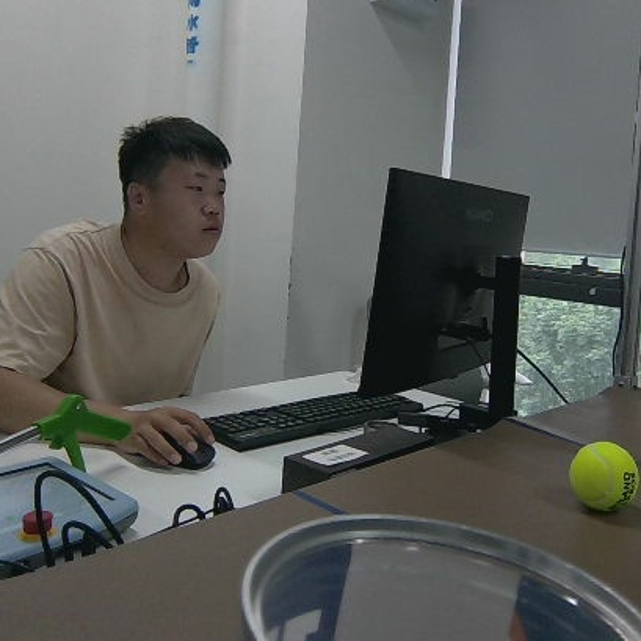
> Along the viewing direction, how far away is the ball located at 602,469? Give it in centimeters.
Around 72.0 centimeters
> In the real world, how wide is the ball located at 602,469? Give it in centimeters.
Around 6.7 centimeters
